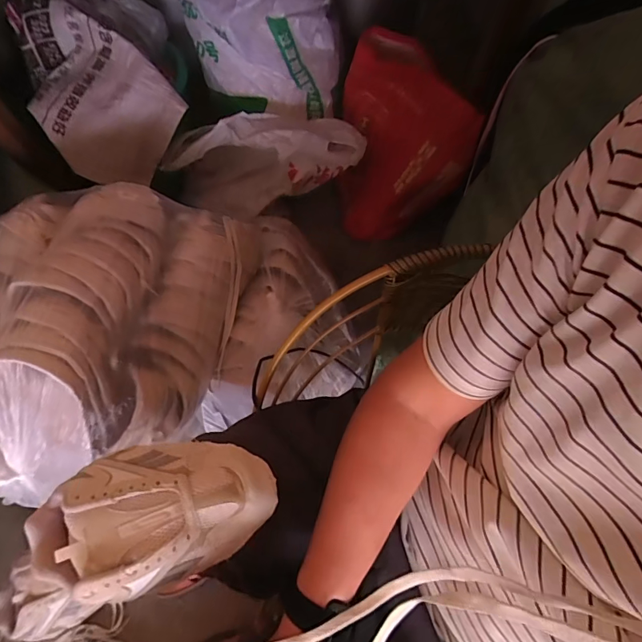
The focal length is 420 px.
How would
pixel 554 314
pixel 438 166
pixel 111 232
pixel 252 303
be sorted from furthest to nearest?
pixel 438 166
pixel 252 303
pixel 111 232
pixel 554 314

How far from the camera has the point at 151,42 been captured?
991mm

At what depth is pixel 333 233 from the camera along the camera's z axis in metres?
1.074

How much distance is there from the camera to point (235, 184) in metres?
1.063

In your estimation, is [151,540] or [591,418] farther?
[151,540]

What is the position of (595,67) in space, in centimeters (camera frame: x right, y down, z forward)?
(27.3, -25.4, 42.1)

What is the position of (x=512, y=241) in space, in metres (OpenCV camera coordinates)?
(0.128, -0.054, 0.284)

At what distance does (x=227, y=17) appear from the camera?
83.0 cm

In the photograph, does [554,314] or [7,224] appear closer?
[554,314]

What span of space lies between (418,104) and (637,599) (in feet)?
2.883

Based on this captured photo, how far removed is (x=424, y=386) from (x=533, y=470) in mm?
103

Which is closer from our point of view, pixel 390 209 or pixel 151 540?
pixel 151 540

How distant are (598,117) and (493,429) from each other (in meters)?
0.346

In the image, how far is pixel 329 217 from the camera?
3.454ft

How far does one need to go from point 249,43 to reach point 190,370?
71.8 cm

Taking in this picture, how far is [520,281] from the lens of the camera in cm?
27.3

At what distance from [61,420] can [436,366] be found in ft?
1.665

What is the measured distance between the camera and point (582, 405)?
0.785 ft

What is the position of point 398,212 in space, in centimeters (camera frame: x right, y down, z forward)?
(19.0, -26.9, 103.3)

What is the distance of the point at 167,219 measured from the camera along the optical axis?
2.357 feet

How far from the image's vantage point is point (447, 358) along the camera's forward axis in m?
0.326

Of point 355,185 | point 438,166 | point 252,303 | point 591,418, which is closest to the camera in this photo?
point 591,418

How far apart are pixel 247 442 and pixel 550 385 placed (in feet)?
1.013
